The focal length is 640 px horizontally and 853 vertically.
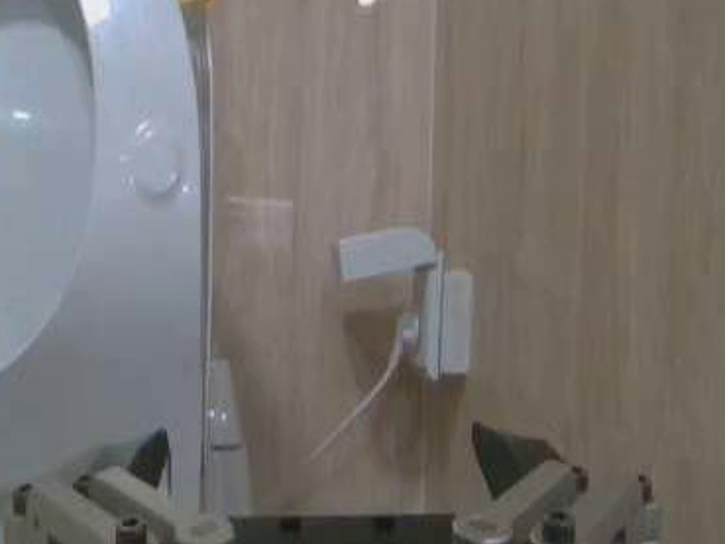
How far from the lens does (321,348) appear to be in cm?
78.1

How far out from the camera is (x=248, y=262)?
0.760 metres

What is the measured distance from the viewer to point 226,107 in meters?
0.739

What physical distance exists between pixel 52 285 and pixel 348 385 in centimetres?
38.4

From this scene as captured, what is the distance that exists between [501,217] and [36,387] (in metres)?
0.419

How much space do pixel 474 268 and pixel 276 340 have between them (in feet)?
0.816

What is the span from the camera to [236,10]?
0.738 meters

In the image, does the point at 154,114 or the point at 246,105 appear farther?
the point at 246,105

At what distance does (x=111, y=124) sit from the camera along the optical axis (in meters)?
0.452

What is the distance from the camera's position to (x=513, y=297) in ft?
1.941

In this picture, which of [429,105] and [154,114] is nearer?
[154,114]

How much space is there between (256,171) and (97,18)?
29.1 centimetres

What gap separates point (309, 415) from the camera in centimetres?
77.8

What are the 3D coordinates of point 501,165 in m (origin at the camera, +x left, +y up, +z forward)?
(-0.129, 0.075, 0.610)

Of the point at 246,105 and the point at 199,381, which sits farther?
the point at 246,105

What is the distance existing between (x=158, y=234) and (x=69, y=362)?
3.65 inches

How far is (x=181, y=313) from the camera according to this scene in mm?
441

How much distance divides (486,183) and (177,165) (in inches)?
12.76

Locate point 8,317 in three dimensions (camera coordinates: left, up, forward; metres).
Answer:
(0.289, -0.028, 0.490)

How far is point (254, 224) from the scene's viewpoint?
76.0 cm

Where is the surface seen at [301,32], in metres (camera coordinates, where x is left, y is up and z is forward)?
(0.074, 0.215, 0.750)
